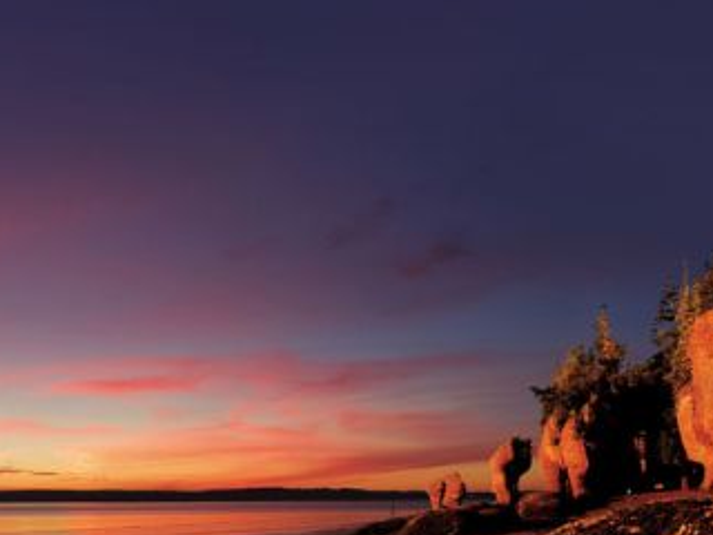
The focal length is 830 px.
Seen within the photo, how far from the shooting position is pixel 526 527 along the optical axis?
1765 inches

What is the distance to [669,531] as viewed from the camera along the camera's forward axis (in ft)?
64.1

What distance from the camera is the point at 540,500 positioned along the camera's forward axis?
53.8 meters

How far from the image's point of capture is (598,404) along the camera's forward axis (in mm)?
66574
